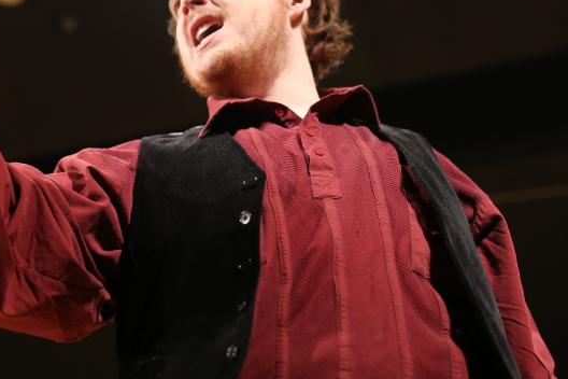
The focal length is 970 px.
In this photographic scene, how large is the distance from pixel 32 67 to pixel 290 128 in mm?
2168

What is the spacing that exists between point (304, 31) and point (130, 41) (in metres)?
1.60

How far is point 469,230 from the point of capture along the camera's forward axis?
4.54 ft

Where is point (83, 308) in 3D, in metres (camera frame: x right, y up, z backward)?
(-0.25, -0.15, -1.19)

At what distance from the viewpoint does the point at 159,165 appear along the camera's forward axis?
4.32ft

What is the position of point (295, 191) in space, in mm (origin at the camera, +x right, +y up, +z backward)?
(15, -2, -1272)

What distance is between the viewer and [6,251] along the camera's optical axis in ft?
3.44

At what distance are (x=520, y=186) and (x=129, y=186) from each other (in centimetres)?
238

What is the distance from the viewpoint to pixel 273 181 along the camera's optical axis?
1.28 meters

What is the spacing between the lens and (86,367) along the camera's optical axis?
3.64 m

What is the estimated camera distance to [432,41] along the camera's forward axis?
331 cm

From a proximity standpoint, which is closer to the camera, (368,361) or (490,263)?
(368,361)

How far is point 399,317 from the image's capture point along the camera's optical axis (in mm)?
1163

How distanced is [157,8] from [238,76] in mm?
1819

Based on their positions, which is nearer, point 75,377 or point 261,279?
point 261,279

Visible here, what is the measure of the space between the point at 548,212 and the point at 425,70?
0.68 m

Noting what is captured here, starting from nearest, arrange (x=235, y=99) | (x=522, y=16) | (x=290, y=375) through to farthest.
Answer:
(x=290, y=375) < (x=235, y=99) < (x=522, y=16)

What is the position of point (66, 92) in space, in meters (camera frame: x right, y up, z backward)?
(-0.77, 0.35, -3.41)

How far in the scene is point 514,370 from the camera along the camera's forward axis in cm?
119

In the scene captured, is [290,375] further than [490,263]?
No

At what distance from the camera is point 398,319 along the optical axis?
3.80ft

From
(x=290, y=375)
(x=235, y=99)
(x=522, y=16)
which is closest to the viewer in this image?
(x=290, y=375)

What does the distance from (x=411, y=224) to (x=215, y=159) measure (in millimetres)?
275
